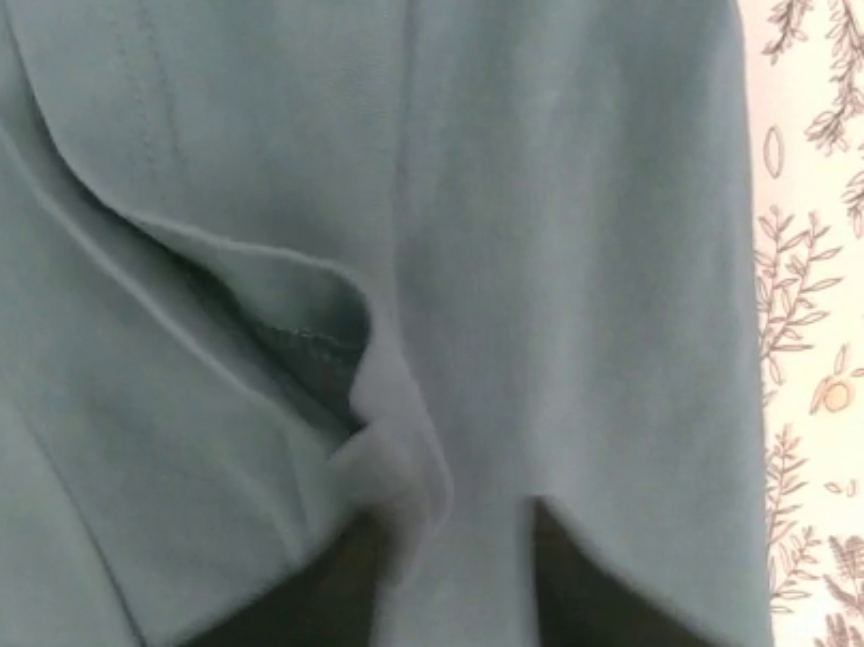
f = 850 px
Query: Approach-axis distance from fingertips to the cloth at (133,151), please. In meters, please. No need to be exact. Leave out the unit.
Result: 0.06
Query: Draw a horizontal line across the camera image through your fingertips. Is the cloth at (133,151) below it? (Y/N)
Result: N
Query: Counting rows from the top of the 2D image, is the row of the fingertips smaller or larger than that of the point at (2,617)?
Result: smaller
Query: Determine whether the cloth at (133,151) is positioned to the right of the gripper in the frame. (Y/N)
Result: N
